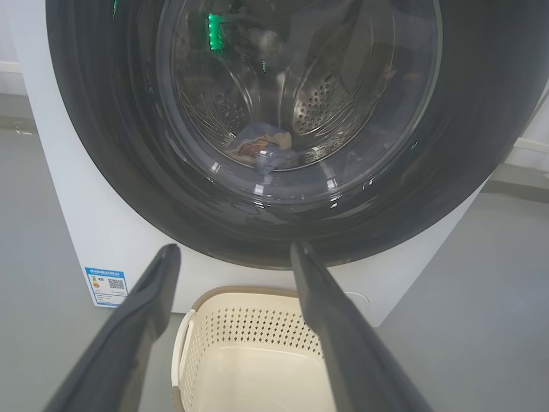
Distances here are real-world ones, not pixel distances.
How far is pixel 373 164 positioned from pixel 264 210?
15.0 centimetres

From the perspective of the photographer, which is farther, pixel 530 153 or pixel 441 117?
pixel 530 153

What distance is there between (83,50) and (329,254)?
36.1 cm

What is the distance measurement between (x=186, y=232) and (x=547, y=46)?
418mm

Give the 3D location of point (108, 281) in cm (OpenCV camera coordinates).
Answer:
(-28.9, 13.4, 45.8)

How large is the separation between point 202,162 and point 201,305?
0.226m

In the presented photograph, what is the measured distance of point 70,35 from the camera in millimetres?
205

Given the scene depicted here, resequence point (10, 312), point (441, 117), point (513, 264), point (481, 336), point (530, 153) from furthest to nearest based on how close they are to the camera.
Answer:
1. point (530, 153)
2. point (513, 264)
3. point (481, 336)
4. point (10, 312)
5. point (441, 117)

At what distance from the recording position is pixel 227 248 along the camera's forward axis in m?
0.381

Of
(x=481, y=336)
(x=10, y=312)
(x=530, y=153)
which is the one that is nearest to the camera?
(x=10, y=312)

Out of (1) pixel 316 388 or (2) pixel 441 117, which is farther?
(1) pixel 316 388

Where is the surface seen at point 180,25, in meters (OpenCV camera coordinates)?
(-0.097, -0.187, 0.272)

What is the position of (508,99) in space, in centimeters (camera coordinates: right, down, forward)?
(22.9, -10.4, 28.6)

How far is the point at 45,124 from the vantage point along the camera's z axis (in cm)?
30.0

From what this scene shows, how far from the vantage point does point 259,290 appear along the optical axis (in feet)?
1.572

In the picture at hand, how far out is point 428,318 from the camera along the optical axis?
2.201 feet

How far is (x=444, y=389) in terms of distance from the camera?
0.539 meters

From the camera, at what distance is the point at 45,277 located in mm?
537

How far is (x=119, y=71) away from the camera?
0.269m

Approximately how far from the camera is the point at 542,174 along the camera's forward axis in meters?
1.491

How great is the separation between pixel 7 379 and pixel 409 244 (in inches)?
26.56

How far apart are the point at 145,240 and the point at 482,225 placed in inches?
46.01

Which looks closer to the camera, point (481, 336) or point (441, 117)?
point (441, 117)
